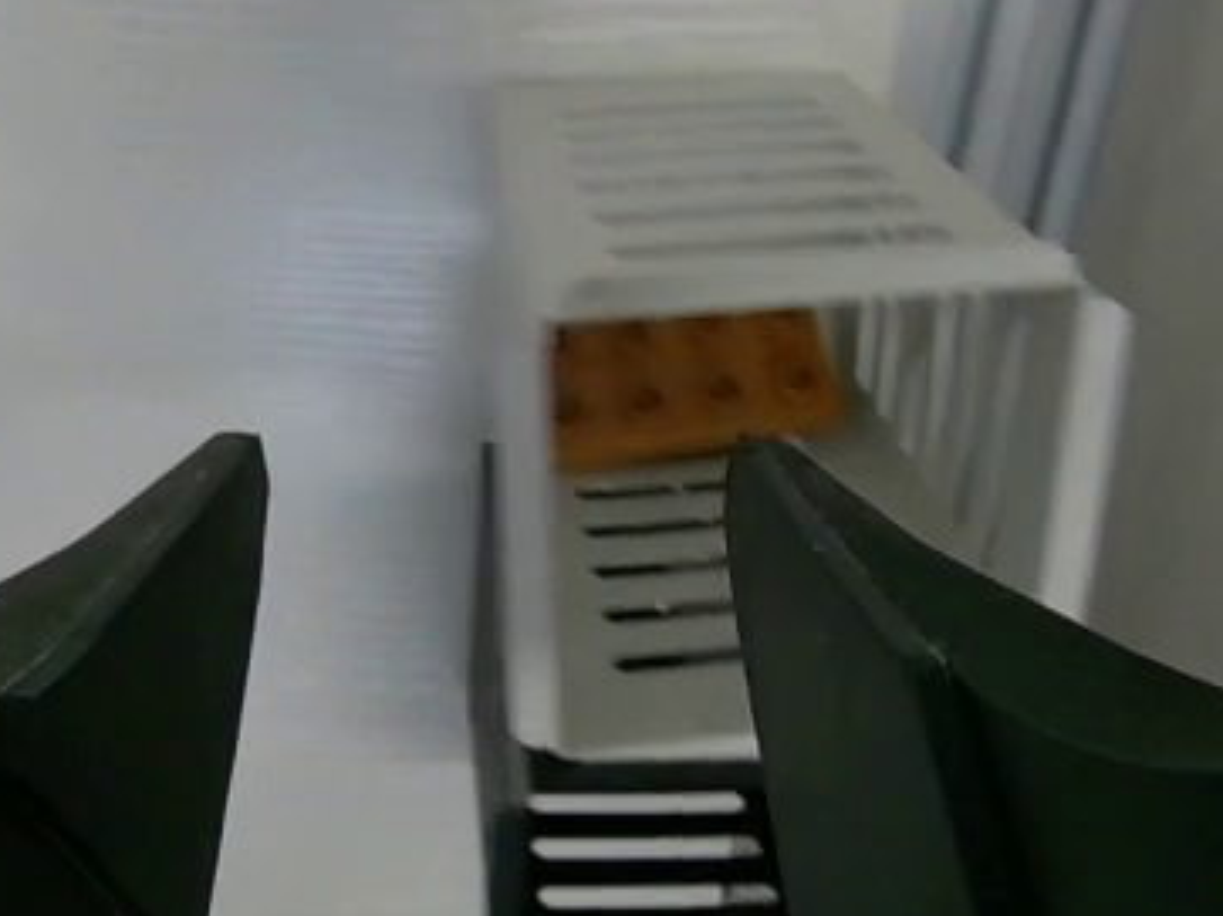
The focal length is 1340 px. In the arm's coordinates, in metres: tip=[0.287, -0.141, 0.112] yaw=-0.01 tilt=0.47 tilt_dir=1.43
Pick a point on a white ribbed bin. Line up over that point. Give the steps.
White ribbed bin: pixel (721, 187)
Going straight down, the gripper lands at: (454, 129)
Error right in the image ≈ 0.041 m
Error up in the image ≈ 0.008 m (measured in the arm's xy plane; from this camera angle, the point appears below the landing spot)
Image right, in the arm's axes = (cos(yaw), sin(yaw)) = (cos(-0.01), sin(-0.01)) = (1.000, -0.010)
Image up, in the arm's axes = (-sin(yaw), cos(yaw)) = (0.010, 1.000)
Move = error right × image right + error up × image up = 0.041 × (1.000, -0.010) + 0.008 × (0.010, 1.000) = (0.041, 0.008) m
New position = tip + move = (0.287, -0.141) + (0.041, 0.008) = (0.328, -0.133) m
Length of the move = √(0.041² + 0.008²) = 0.042 m
Lined up before moving (within 0.02 m)? 0.042 ≥ 0.02, so no
